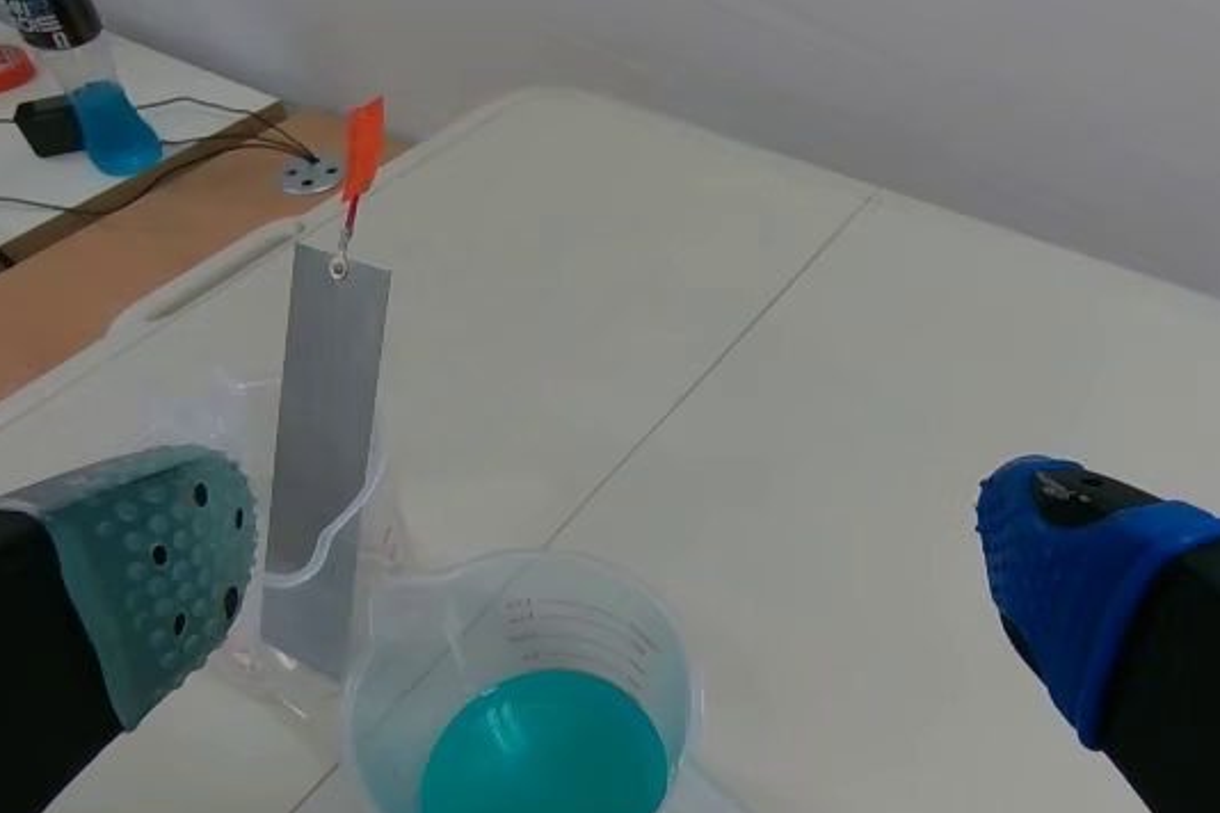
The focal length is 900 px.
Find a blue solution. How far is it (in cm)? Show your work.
Pixel: (542, 768)
Opposite edges: (419, 809), (653, 731)
Span in pixels = √((653 − 419)² + (809 − 731)²) = 247 px
Real span ≈ 7.8 cm
Depth = focal length × real span / span in pixels = 900 × 7.8 / 247 = 28.4 cm
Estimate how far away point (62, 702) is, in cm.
8.3
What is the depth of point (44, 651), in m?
0.080
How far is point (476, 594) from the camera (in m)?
0.302
